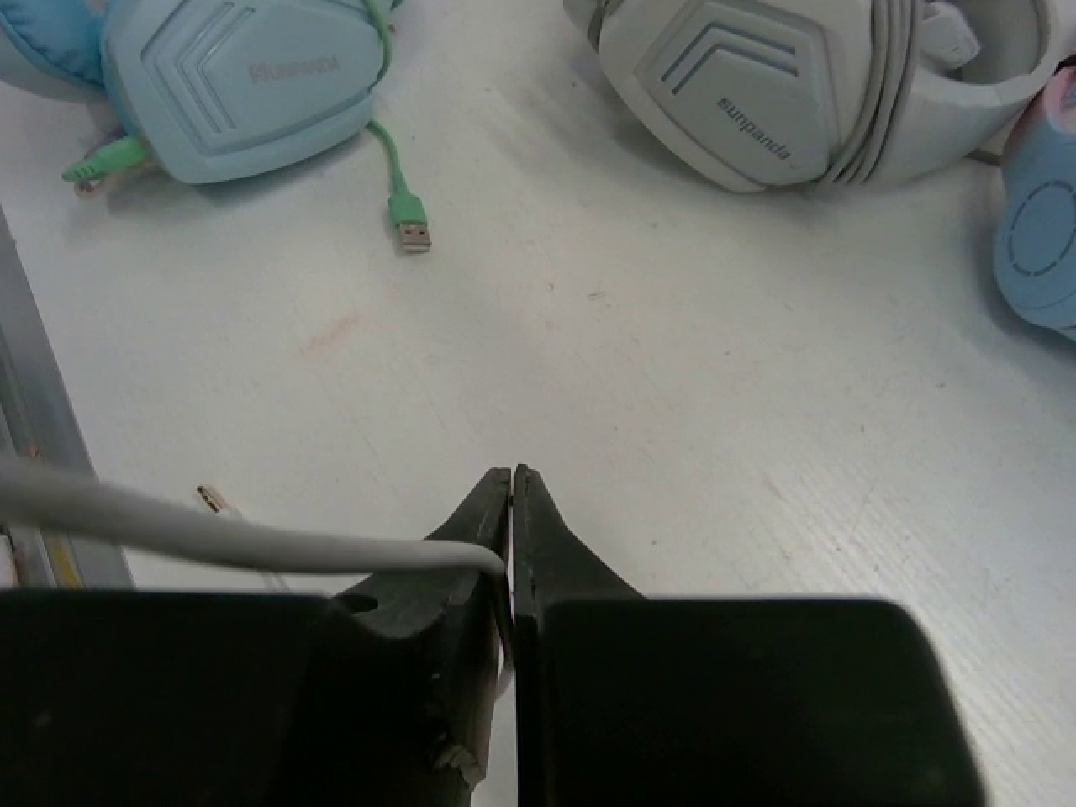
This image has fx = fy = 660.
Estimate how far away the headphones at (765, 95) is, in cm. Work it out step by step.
Actual size ≈ 15.8 cm
Endpoints: (621, 95), (1034, 95)
Size in pixels = 1034 − 621 = 413 px
Depth = focal length × actual size ÷ size in pixels = 660 × 15.8 ÷ 413 = 25.2 cm
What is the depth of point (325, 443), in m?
0.248
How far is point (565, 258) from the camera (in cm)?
28.2
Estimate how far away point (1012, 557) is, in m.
0.225
